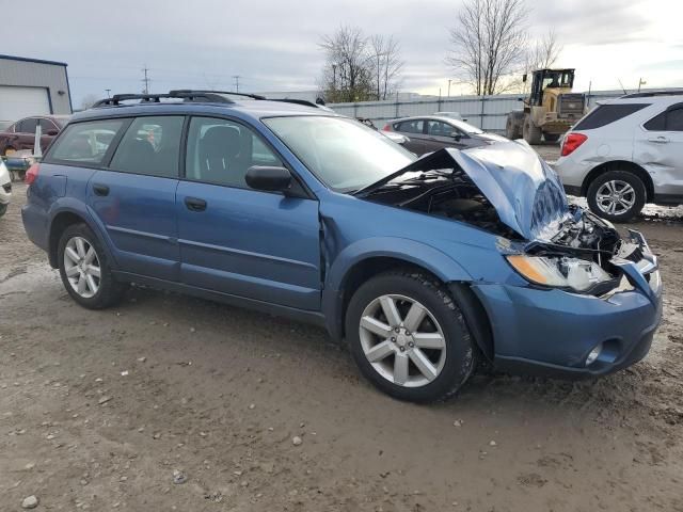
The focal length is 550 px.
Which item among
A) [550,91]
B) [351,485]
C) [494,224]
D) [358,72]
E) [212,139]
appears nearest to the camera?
[351,485]

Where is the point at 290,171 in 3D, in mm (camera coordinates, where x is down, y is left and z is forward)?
(-521, 312, 3410)

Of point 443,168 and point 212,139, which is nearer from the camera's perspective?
point 443,168

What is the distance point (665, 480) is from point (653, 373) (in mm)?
1110

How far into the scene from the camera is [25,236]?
766cm

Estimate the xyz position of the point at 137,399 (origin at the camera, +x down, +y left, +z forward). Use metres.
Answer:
(0.84, 1.20, 3.25)

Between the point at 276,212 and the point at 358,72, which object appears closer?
the point at 276,212

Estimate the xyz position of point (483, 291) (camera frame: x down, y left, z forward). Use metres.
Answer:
(0.18, -0.71, 2.78)

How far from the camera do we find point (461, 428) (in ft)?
9.58

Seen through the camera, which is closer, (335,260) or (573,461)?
(573,461)

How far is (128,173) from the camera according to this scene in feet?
13.7

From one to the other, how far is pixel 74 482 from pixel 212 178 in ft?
6.58

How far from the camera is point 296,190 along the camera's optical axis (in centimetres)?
337

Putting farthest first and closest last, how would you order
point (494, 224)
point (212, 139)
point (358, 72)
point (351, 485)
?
1. point (358, 72)
2. point (212, 139)
3. point (494, 224)
4. point (351, 485)

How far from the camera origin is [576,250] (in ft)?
9.59

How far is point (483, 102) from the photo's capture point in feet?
102

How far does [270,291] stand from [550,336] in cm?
169

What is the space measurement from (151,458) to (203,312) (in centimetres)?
196

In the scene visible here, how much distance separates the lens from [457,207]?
334cm

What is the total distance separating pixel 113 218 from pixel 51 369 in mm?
1195

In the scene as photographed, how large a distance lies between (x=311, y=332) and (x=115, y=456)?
1720 millimetres

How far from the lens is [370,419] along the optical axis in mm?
3004

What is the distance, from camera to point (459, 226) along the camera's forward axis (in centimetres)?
291
